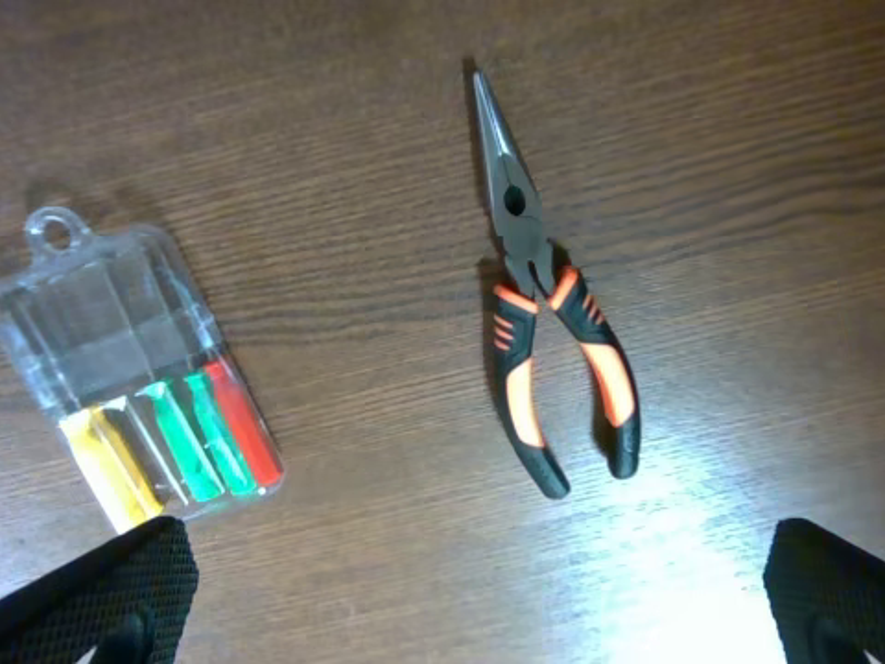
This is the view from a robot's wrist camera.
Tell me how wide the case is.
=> 7.3 cm
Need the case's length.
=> 13.1 cm
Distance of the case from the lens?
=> 22.9 cm
